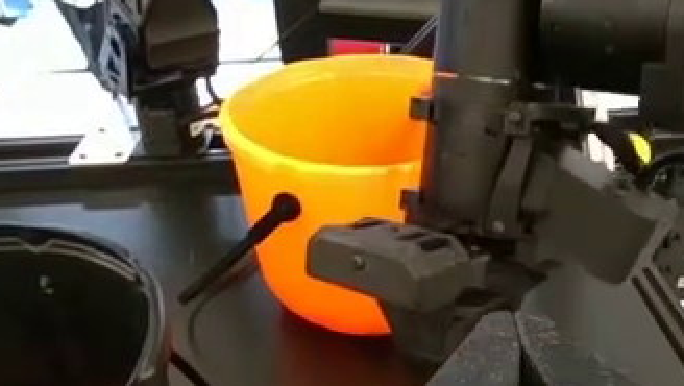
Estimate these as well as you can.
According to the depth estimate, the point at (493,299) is 11.1 inches from the camera.
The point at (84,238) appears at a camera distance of 11.8 inches.
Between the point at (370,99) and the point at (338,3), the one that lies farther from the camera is the point at (338,3).
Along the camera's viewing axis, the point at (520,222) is 10.8 inches out.
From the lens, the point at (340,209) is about 13.7 inches away.
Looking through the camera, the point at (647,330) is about 16.2 inches away.
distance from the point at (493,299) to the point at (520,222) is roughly 1.4 inches
